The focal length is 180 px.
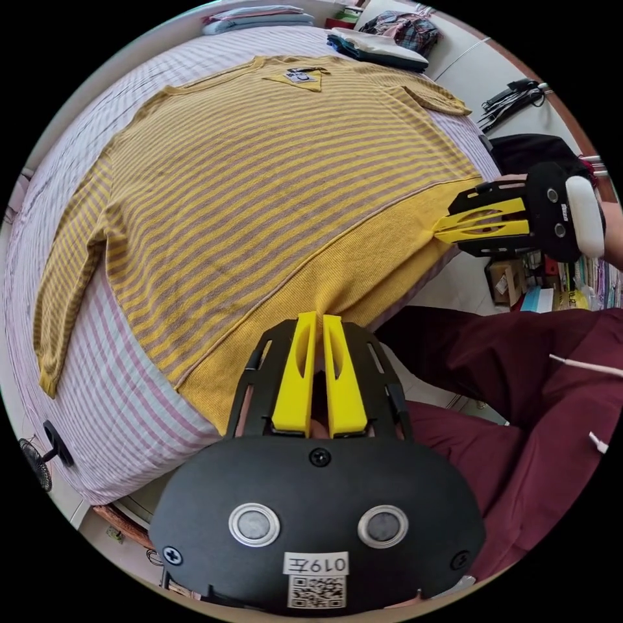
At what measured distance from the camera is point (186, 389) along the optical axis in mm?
121

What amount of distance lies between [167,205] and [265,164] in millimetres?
98

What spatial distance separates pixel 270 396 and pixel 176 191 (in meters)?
0.192

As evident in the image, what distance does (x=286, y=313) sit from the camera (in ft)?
0.461

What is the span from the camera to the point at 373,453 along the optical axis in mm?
46

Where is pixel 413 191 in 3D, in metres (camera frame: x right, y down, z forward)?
(0.110, -0.137, 0.156)

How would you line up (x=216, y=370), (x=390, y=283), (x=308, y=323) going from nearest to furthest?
(x=308, y=323) < (x=216, y=370) < (x=390, y=283)

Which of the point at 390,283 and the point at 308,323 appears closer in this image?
the point at 308,323

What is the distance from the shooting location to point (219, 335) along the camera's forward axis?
5.10 inches

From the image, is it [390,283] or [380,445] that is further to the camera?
[390,283]

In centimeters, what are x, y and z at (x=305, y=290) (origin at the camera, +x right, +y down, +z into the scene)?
(-0.6, -2.0, 14.1)

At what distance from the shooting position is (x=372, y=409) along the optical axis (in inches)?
2.54

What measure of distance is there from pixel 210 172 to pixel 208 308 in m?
0.129

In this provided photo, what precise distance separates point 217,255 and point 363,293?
12.3 cm

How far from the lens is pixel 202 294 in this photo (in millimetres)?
127

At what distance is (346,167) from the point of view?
5.71 inches

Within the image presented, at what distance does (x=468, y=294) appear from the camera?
0.794m

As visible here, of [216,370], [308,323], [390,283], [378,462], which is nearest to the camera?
[378,462]

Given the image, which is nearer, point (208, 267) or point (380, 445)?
point (380, 445)

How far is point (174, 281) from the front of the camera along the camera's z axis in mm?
122

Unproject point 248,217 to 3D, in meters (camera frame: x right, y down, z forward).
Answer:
(-0.054, -0.081, 0.132)

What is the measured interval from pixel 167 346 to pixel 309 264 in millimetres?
135

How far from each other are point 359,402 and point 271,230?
0.442 feet
